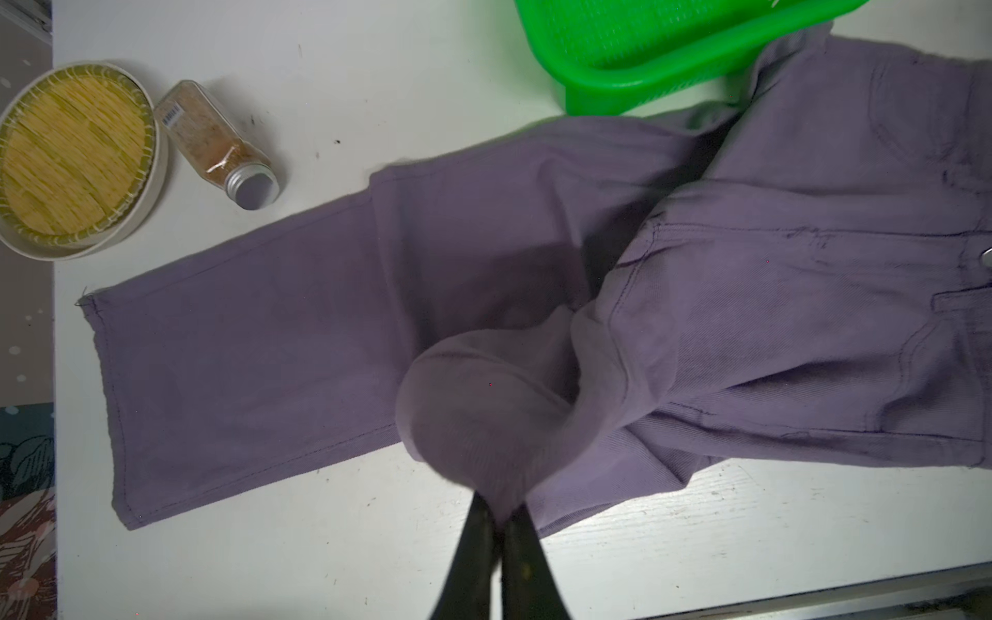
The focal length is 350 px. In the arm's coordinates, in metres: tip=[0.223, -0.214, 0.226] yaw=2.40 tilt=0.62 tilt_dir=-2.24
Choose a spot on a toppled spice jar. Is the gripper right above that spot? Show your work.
Toppled spice jar: pixel (229, 162)
Where the gripper would land: (507, 401)
Gap right in the picture ≈ -0.245 m
Gap up in the picture ≈ 0.198 m
Picture right, in the arm's axes = (cos(yaw), sin(yaw)) = (cos(2.40), sin(2.40)) = (-0.737, 0.675)
Picture up, in the arm's axes = (-sin(yaw), cos(yaw)) = (-0.675, -0.737)
Move = gap right * picture right + gap up * picture up = -0.245 * (-0.737, 0.675) + 0.198 * (-0.675, -0.737) = (0.047, -0.311) m
Goal = tip + move = (0.223, -0.214) + (0.047, -0.311) = (0.270, -0.525) m
Distance to move = sqrt(0.047^2 + (-0.311)^2) = 0.315 m
Lined up (within 0.02 m)? 0.315 >= 0.02, so no
